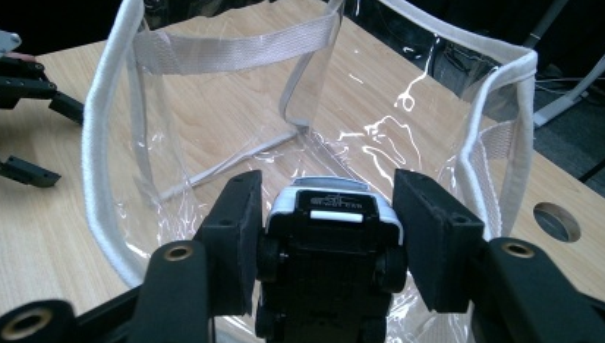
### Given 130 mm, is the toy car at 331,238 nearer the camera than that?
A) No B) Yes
B)

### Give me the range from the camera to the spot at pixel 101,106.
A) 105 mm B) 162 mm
A)

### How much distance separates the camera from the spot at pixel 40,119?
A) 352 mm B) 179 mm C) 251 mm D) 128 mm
A)

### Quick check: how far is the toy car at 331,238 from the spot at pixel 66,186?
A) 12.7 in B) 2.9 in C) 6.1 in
A)

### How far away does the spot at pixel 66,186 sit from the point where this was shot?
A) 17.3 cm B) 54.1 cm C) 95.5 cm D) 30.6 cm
D)

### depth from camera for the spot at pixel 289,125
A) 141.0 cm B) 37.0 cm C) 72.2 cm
B)

